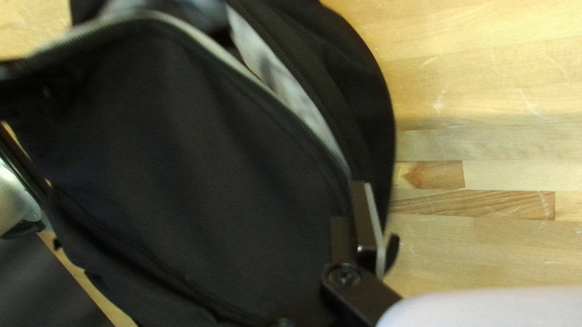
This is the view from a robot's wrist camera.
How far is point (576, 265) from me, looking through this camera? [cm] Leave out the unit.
32.1

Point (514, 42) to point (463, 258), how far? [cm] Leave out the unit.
19.8

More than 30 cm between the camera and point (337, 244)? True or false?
False

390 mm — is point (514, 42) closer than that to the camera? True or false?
True

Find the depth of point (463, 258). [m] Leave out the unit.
0.369

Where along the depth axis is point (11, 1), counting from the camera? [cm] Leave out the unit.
42.5

